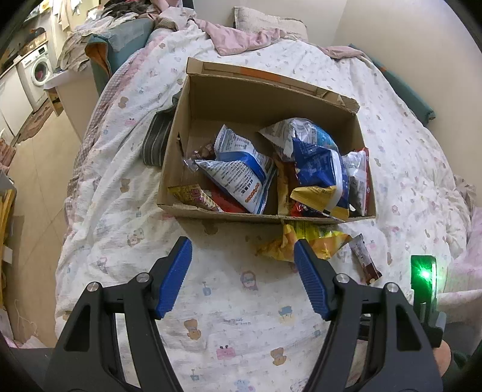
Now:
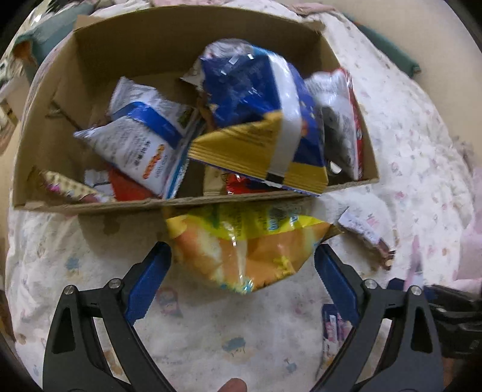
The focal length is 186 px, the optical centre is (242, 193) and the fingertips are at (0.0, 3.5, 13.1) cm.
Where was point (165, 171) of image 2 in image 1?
[257, 199]
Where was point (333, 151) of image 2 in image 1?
[352, 199]
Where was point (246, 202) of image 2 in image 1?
[313, 222]
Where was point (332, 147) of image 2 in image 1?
[352, 197]
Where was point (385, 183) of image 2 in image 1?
[386, 220]
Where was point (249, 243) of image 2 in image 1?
[310, 242]
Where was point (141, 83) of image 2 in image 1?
[238, 133]
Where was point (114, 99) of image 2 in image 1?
[219, 140]
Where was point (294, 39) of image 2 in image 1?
[337, 116]
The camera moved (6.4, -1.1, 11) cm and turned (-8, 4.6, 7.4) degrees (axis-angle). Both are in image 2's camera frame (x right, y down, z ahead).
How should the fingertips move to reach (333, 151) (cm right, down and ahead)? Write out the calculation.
In image 1: (352, 199)
Lens distortion: too large to triangulate
Depth ≈ 12.8 cm
Right of the camera ≈ 7.0 cm
Down from the camera ≈ -3.3 cm
From the fingertips = (right, down, depth) − fingertips = (7.0, -3.3, 12.8) − (0.0, 3.5, 13.1) = (7.0, -6.8, -0.3) cm
Would the fingertips close on that exact spot? no
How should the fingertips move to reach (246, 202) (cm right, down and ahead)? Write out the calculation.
In image 1: (313, 222)
Lens distortion: too large to triangulate
Depth ≈ 11.9 cm
Right of the camera = (x − centre x) × depth ÷ focal length = (246 − 242) × 11.9 ÷ 186 = 0.3 cm
Down from the camera = (y − centre y) × depth ÷ focal length = (202 − 193) × 11.9 ÷ 186 = 0.6 cm
From the fingertips = (right, down, depth) − fingertips = (0.3, 0.6, 11.9) − (0.0, 3.5, 13.1) = (0.3, -2.9, -1.2) cm
Would the fingertips close on that exact spot? no
